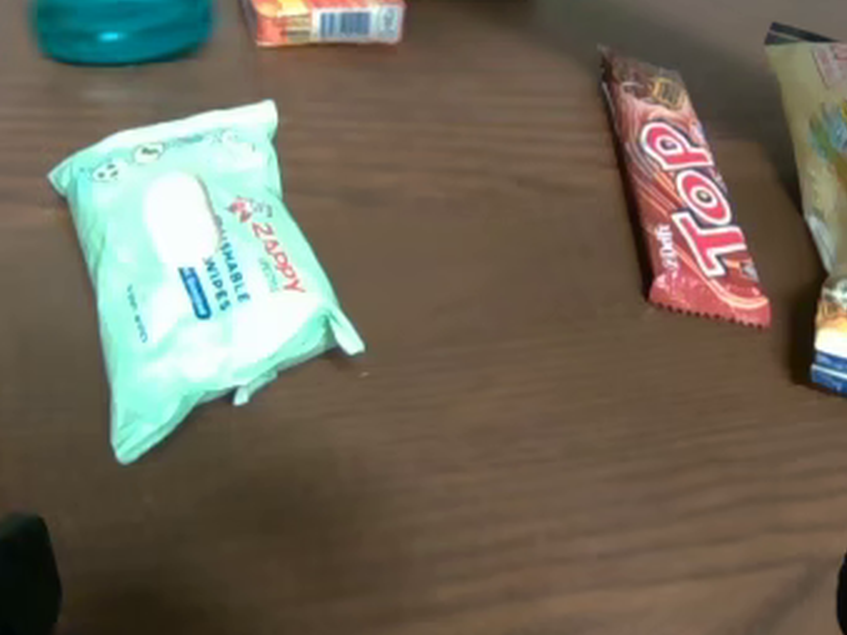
1. If one arm comes in from the left edge of the photo and another from the right, which arm is farther from the bottle located at (123, 8), right or left?
right
2. Are both of these false from the camera's view: 'the bottle located at (123, 8) is right of the gripper' and 'the gripper is left of the bottle located at (123, 8)'?
yes
